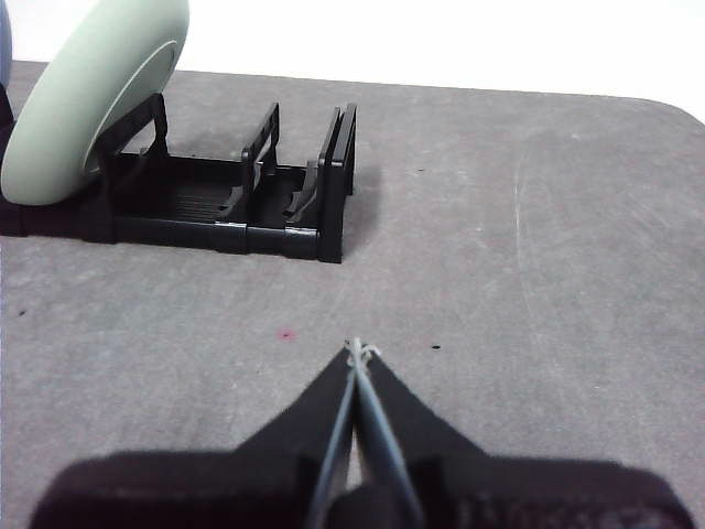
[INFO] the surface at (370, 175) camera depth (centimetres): 48
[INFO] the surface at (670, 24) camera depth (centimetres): 67
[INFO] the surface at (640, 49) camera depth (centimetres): 69
